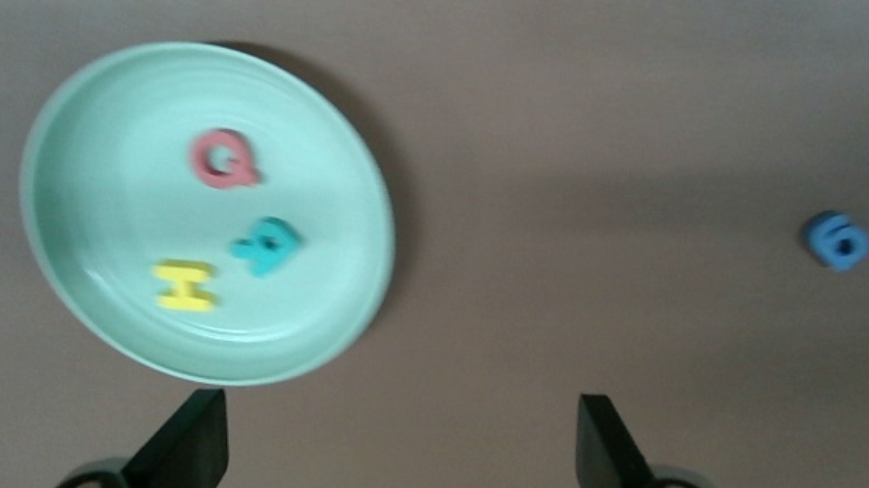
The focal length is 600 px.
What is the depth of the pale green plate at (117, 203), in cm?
31.1
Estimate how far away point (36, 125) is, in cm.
33.2
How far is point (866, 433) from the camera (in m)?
0.382
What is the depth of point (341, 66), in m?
0.314
